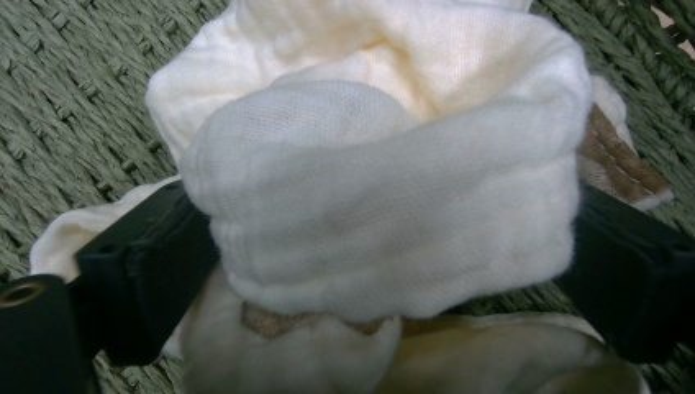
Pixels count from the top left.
Work out how far the spot at pixel [630, 35] is from the camera's viewpoint. Answer in m. Number only.
=> 0.102
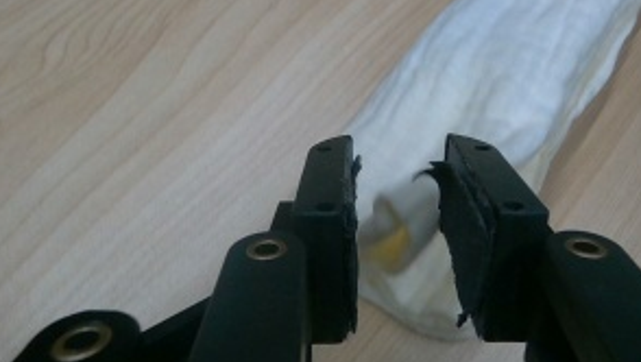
Work out how far the spot at pixel [254, 293] is from the camera's viewpoint. Answer in m. Number only.
=> 0.065
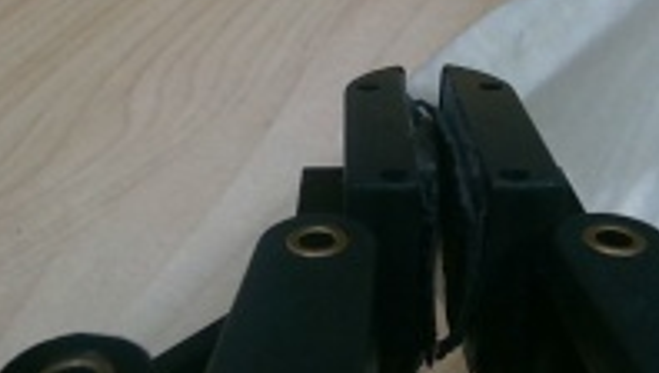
Work out how far the spot at pixel [387, 48] is from the camera's viewpoint. Answer in m. Number only.
=> 0.197
